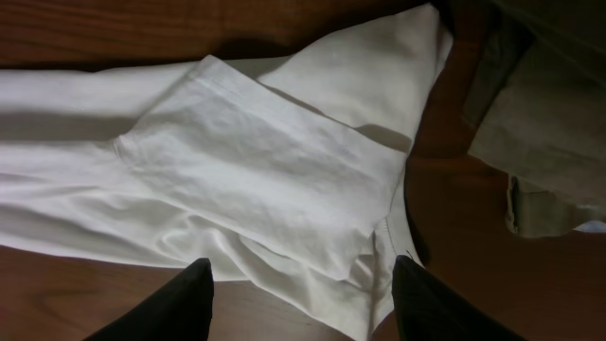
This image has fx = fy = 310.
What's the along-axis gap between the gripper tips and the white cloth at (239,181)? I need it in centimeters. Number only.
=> 11.7
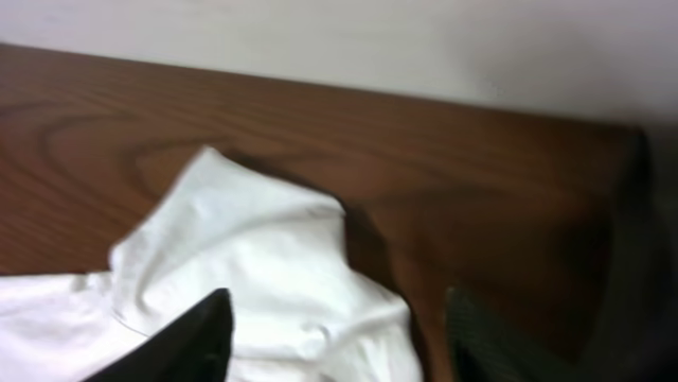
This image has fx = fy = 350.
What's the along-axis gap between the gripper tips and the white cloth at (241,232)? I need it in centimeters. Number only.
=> 11.3
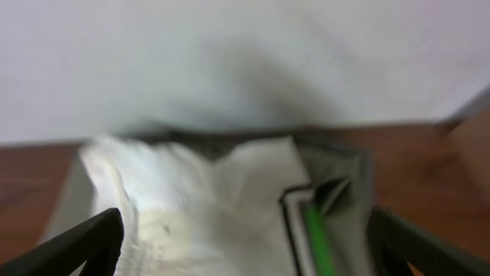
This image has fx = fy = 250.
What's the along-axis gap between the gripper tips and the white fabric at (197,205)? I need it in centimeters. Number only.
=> 8.9
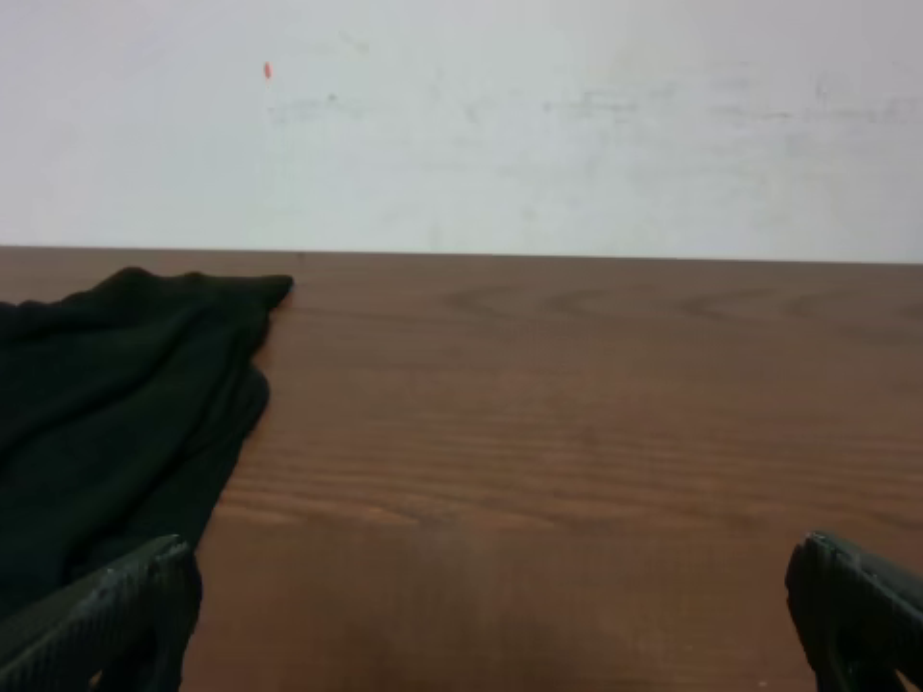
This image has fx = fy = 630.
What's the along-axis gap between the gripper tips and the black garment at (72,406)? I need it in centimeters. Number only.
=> 23.0
